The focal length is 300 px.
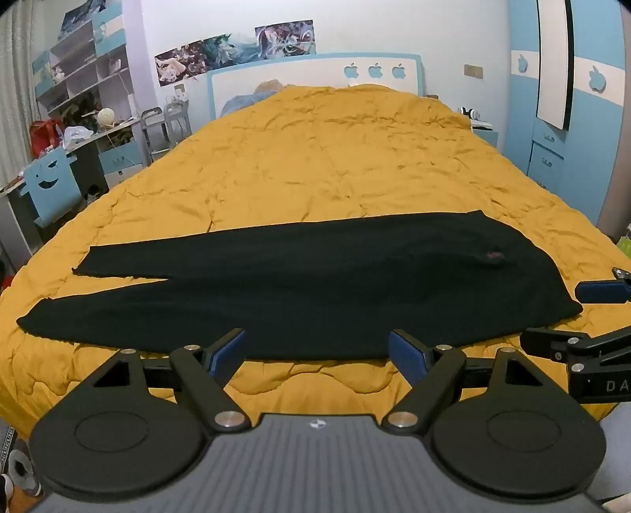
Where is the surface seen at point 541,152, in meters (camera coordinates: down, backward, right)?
(-0.735, -1.458, 1.536)

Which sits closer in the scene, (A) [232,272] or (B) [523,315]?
(B) [523,315]

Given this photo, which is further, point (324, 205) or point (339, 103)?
point (339, 103)

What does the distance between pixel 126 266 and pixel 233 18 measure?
1937 mm

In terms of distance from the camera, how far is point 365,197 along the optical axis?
655 millimetres

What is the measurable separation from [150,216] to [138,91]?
1647 mm

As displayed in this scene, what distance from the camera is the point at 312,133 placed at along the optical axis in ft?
3.988

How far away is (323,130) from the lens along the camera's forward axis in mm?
1238

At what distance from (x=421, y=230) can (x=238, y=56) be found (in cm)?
190.1

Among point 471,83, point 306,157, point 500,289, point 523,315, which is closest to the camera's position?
point 523,315

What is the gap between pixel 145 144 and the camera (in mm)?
1630

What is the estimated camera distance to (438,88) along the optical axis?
1.729 meters

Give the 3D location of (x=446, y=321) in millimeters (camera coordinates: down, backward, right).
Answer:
(68, -301, 146)

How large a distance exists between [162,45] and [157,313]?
2.225 metres

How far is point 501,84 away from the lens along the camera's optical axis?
5.345 feet

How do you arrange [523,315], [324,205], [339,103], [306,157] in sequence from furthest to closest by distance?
[339,103], [306,157], [324,205], [523,315]

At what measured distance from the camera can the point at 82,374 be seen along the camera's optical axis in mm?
261

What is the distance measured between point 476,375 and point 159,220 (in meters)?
0.713

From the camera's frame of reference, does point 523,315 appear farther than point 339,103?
No

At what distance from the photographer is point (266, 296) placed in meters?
0.370

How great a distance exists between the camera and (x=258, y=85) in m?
1.732

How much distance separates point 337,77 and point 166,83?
1268 mm

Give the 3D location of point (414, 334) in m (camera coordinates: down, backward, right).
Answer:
(0.077, -0.291, 0.105)
